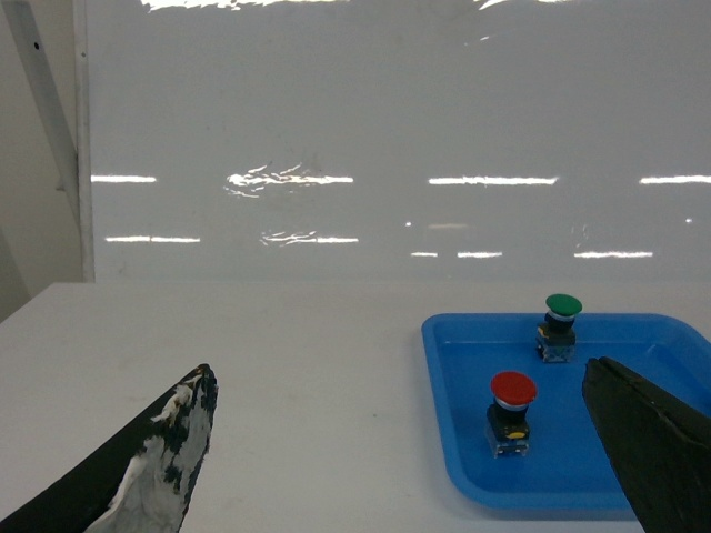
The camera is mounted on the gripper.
In this image, the depth of the green button seen at [563, 324] is roughly 48.8 cm.
From the viewpoint of this photo, the point at [436, 136] is 67.9 cm away.
From the lens, the red button seen at [511, 412] is about 37.1 cm away.
The camera sees the tray seen at [467, 445] at a depth of 41.0 cm.
In the depth comparison of the point at [672, 450] and the point at [280, 107], the closer one is the point at [672, 450].
From the viewpoint of this photo, the point at [644, 325] is 54.3 cm away.
Of the point at [213, 34] and the point at [398, 362], the one with the larger depth is the point at [213, 34].
The estimated depth of the point at [624, 451] from the camera is 8.9 cm.
